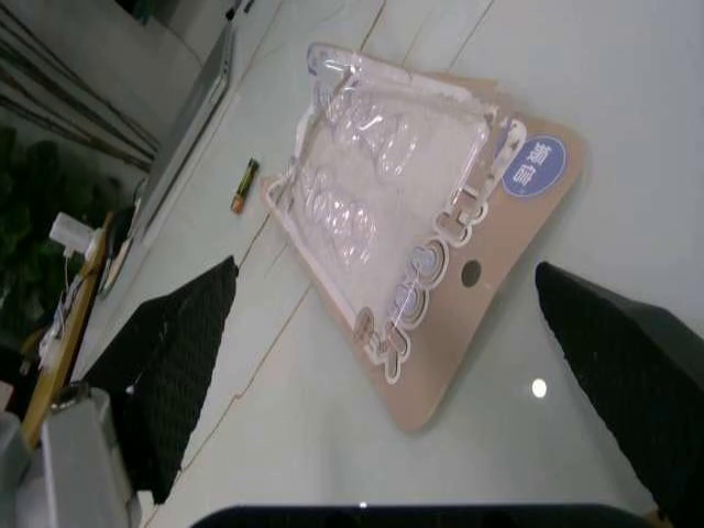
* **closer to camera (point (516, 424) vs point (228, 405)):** point (516, 424)
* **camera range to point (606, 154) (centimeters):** 12.0
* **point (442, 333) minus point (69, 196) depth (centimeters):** -217.7
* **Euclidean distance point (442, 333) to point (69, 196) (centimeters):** 289.6
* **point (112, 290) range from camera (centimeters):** 74.7
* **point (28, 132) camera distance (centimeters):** 217.4
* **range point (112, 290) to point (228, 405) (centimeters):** 64.4
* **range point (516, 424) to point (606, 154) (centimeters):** 7.6
